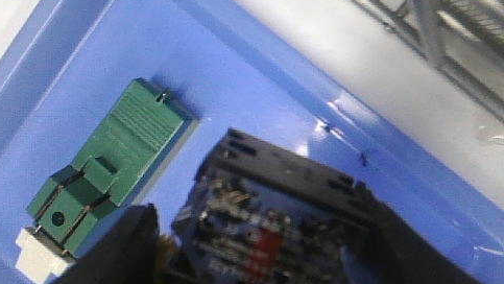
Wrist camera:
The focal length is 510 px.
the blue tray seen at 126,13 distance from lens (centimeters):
34.0
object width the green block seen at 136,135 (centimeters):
4.2
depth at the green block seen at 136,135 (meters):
0.310
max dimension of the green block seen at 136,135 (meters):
0.106
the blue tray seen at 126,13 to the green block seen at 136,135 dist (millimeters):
87
